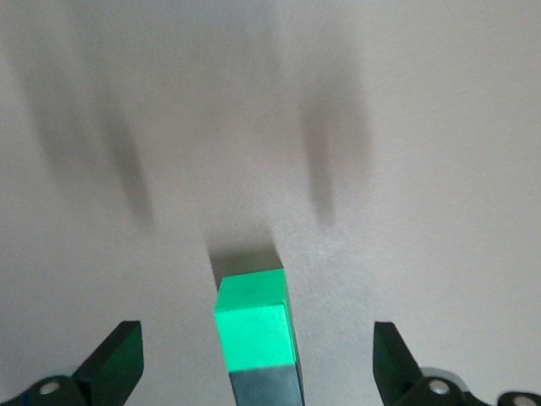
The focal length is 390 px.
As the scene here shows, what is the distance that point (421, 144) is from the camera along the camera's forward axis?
0.615 ft

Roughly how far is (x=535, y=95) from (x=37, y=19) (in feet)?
0.754

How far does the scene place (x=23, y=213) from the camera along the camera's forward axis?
0.207 metres

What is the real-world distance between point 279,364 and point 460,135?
0.135 m

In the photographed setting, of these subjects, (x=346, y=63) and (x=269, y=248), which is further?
(x=269, y=248)

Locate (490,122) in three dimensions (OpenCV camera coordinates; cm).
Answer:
(10.5, -3.9, 18.3)

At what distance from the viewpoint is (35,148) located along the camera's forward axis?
0.195 m

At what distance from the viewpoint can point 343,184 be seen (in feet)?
0.641

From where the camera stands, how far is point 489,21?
0.553 feet

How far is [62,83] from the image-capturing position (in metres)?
0.185

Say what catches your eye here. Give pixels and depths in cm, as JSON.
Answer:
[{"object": "green cube", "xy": [252, 321], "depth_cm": 16.1}]

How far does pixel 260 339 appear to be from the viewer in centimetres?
16.2

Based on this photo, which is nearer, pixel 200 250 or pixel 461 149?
pixel 461 149

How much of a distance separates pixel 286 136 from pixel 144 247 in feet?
0.313

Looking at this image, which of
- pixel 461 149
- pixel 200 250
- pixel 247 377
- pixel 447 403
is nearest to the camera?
pixel 447 403

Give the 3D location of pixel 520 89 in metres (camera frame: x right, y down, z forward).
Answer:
(0.116, -0.053, 0.177)

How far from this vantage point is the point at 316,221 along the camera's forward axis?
7.95 inches
